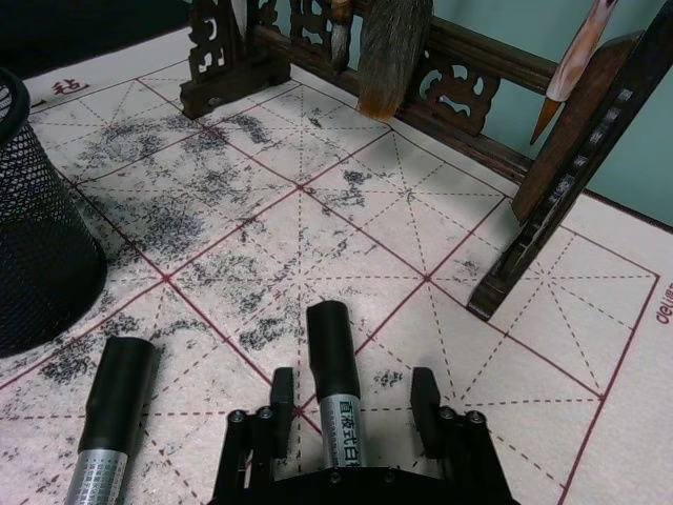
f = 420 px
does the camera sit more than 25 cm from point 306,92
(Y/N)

Y

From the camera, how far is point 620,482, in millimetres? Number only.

167

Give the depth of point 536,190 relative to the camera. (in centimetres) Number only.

20.1

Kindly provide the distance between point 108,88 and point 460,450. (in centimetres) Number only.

35.8

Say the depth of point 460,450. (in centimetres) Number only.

12.9

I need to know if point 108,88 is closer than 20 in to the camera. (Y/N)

Y

